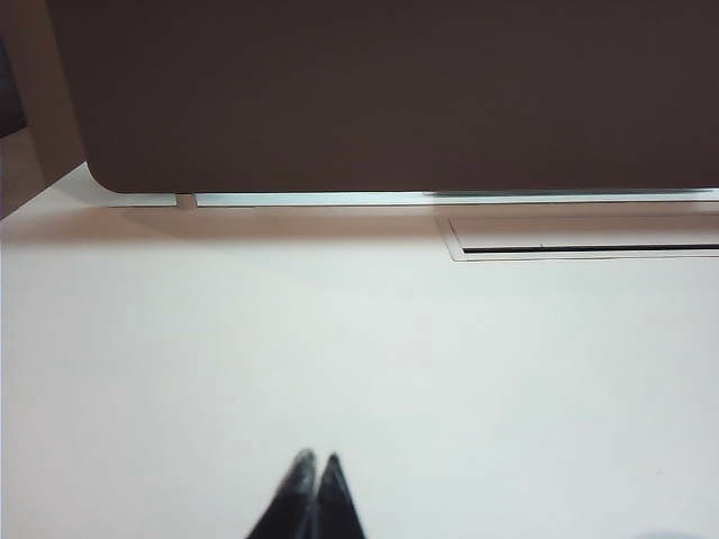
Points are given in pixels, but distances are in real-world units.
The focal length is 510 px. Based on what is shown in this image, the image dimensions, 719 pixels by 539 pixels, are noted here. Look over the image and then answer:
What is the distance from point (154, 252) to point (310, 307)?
0.196m

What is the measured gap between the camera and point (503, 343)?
0.389 meters

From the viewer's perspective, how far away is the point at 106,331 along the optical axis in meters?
0.396

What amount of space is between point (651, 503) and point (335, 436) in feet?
0.567

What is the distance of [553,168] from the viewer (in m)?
0.614

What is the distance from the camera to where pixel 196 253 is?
0.518 m

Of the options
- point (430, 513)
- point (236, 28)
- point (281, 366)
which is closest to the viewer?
point (430, 513)

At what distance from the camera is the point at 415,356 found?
373 mm

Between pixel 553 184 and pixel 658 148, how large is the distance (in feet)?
0.410

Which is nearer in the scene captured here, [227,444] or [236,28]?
[227,444]

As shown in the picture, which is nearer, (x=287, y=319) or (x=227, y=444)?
(x=227, y=444)

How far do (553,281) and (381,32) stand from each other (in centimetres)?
30.1

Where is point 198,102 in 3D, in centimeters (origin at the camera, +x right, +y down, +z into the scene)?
(-18.3, -18.0, 54.9)

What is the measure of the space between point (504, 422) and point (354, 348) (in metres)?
0.120

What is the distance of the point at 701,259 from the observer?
520 mm

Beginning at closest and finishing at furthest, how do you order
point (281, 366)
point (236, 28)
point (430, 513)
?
point (430, 513) → point (281, 366) → point (236, 28)

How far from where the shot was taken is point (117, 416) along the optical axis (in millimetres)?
318

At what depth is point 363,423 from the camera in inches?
12.37

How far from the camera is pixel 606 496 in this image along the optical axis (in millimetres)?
270

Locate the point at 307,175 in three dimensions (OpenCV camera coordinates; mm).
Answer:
(-73, -112, 602)

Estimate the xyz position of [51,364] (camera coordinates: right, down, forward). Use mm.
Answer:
(-224, 66, 362)

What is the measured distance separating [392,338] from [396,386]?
0.055 metres

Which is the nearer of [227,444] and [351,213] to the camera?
[227,444]
